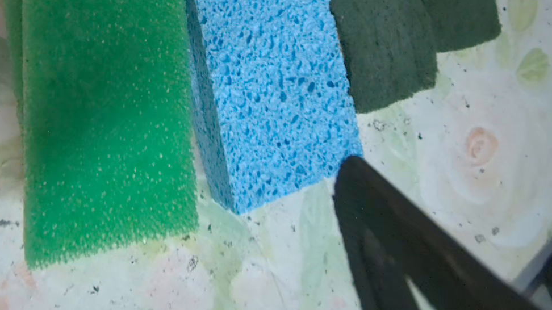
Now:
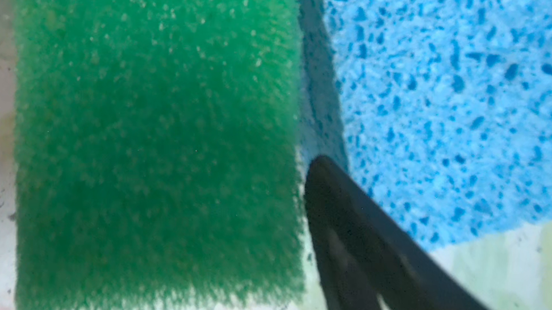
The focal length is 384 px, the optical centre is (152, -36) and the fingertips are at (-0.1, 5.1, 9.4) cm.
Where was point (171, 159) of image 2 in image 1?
[119, 152]
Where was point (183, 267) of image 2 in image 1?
[128, 219]
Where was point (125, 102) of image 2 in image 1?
[92, 120]
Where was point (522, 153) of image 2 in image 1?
[320, 135]
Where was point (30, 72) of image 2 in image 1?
[35, 105]
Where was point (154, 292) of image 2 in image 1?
[110, 237]
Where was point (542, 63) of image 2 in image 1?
[327, 81]
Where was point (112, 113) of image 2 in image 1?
[84, 127]
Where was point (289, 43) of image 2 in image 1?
[184, 78]
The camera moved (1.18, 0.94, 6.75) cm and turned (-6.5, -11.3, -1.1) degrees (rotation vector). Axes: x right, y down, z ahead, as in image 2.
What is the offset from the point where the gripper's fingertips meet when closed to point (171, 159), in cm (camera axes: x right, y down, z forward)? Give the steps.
Same point in image 1: (119, 152)
Lens distortion: small, but non-square pixels can throw off triangulation
Estimated depth ~ 8.7 cm
Right of the camera ~ 0.4 cm
Down from the camera ~ 4.2 cm
From the fingertips = (right, down, depth) - fingertips = (0.4, 4.2, 8.7) - (-0.1, 5.1, 9.4) = (0.5, -0.9, -0.7) cm
Between the fingers? maybe
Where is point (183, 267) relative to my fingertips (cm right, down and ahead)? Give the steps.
Same point in image 1: (128, 219)
Lens distortion: small
With the camera's turn undone = (128, 219) rotated by (6.5, 11.3, 1.1) degrees = (199, 162)
Shift in y = 162 - 267 = -105 px
Pixels from centre = 162 - (-36) = 198 px
Depth = (focal length * move down - pixels from centre * move ahead) / shift = (384 * 0.94 - 198 * 6.75) / (-105) = (360.96 - 1336.5) / (-105) = -975.54 / (-105) = 9.3 cm
Right of the camera ~ 0.8 cm
Down from the camera ~ 6.9 cm
From the fingertips = (right, down, depth) - fingertips = (0.8, 6.9, 9.3) - (-0.1, 5.1, 9.4) = (0.9, 1.8, -0.1) cm
Between the fingers? maybe
